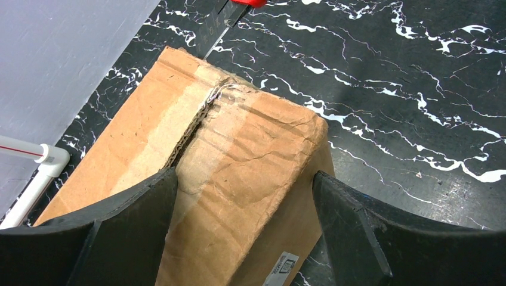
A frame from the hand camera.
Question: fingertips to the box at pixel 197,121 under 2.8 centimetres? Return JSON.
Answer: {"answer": false}

